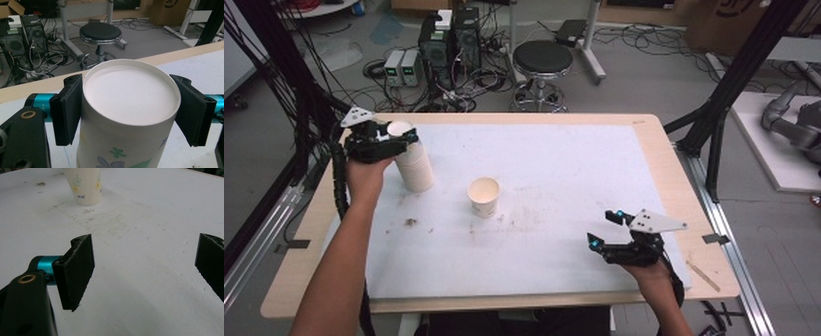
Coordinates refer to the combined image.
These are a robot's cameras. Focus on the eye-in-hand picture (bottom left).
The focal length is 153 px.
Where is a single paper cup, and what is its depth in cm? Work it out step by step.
Position in the image: (84, 185)
Opposite edges: (70, 187), (101, 187)
Size in pixels = 101 − 70 = 31 px
Physical size ≈ 5.6 cm
Distance from the camera = focal length × physical size / size in pixels = 153 × 5.6 / 31 = 27.6 cm
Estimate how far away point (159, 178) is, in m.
0.398
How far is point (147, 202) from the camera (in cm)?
30.7
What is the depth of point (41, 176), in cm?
43.0
